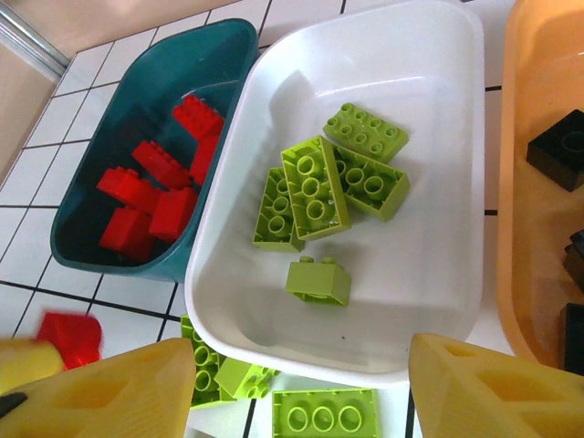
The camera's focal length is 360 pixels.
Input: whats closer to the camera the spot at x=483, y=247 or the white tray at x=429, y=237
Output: spot at x=483, y=247
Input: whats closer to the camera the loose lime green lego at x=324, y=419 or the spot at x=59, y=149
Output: loose lime green lego at x=324, y=419
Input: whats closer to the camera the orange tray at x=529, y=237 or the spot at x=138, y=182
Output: orange tray at x=529, y=237
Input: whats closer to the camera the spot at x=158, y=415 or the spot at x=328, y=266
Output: spot at x=158, y=415
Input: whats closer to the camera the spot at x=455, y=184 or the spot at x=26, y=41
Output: spot at x=455, y=184
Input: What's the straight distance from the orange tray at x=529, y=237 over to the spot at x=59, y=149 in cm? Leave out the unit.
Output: 56.4
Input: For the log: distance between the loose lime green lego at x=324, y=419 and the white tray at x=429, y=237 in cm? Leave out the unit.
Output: 12.8
